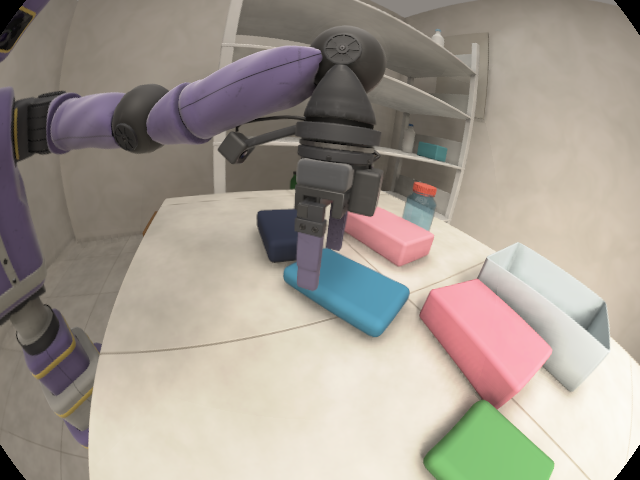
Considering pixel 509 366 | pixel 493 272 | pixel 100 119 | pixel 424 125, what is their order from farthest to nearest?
pixel 424 125
pixel 493 272
pixel 509 366
pixel 100 119

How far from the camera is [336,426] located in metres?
0.176

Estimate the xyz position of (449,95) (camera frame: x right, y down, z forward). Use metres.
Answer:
(1.207, -1.346, 1.595)

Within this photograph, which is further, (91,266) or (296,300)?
(91,266)

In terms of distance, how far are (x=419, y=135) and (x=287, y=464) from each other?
2.532 meters

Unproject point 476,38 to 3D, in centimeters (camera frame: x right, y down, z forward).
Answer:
(157.6, -202.9, 126.0)

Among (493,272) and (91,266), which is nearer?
(493,272)

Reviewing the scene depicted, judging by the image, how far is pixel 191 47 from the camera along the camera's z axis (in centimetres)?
136.4

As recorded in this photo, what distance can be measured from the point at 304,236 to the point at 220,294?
0.787 feet

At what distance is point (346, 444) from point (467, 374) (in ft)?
0.585

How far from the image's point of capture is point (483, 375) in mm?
193

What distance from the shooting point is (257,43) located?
160.9cm

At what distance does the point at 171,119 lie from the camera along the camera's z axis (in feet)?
0.513

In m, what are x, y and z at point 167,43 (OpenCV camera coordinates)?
(-1.432, -1.845, 1.227)

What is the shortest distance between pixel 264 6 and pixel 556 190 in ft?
7.934

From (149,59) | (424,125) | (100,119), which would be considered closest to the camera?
(100,119)

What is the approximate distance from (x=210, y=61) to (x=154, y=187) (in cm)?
135.9

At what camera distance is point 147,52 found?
1.176 meters

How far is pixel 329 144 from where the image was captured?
0.492 ft

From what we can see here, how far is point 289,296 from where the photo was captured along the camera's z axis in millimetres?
354

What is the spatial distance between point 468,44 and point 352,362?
2.851 metres

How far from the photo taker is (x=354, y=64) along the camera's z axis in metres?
0.123
